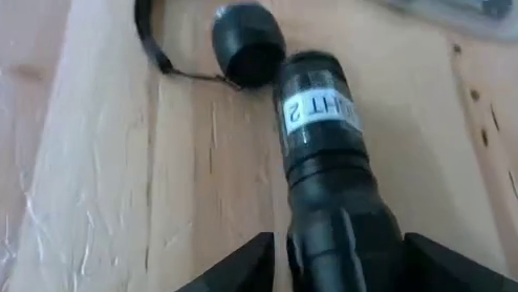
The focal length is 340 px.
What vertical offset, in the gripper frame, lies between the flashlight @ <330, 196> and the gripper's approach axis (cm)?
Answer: Up: 1.9 cm.
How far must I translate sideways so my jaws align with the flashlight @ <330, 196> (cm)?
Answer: Left: 0.3 cm.
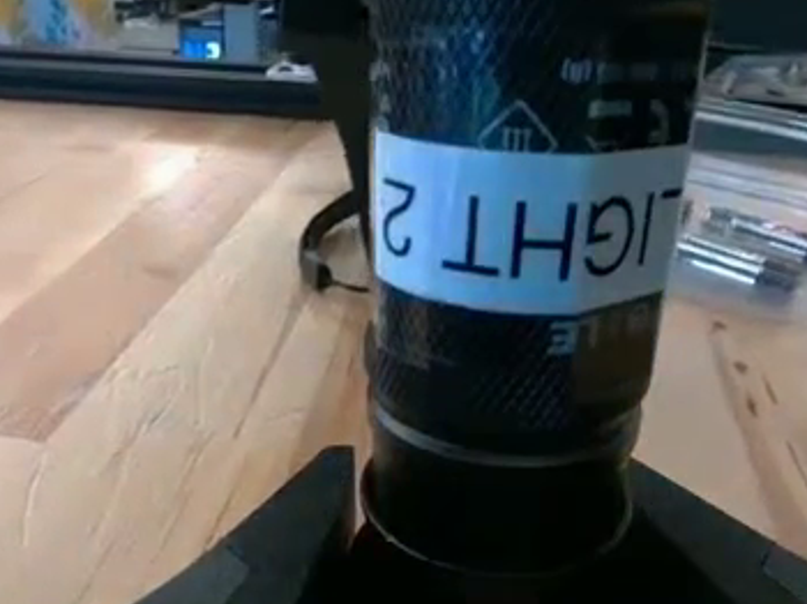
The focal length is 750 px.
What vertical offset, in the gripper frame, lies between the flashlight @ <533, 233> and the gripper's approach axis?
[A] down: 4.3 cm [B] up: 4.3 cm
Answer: [B] up: 4.3 cm
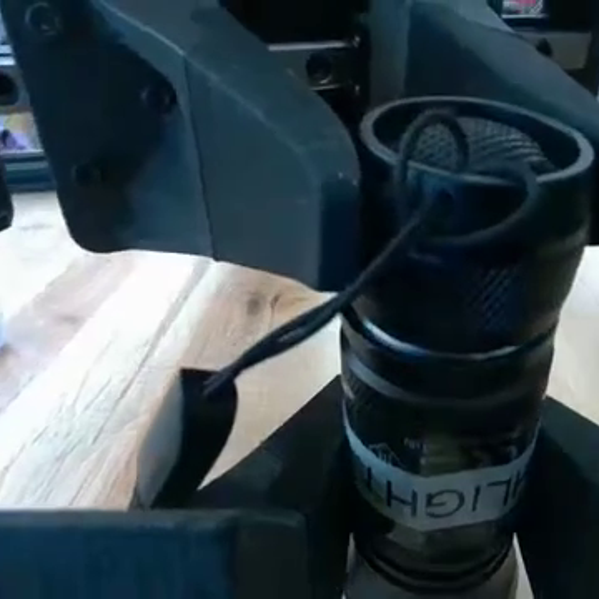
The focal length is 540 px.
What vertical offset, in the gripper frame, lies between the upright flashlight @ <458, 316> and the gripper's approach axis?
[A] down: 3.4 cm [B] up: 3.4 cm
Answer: [B] up: 3.4 cm
